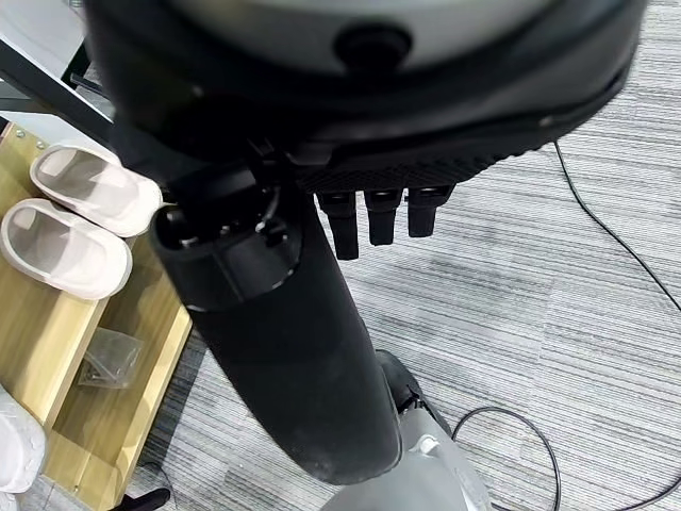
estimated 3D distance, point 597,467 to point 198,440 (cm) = 67.3
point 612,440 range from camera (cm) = 46.0
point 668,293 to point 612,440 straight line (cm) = 24.1
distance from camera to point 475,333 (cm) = 54.7
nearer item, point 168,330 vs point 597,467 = point 597,467
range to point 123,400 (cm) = 57.9
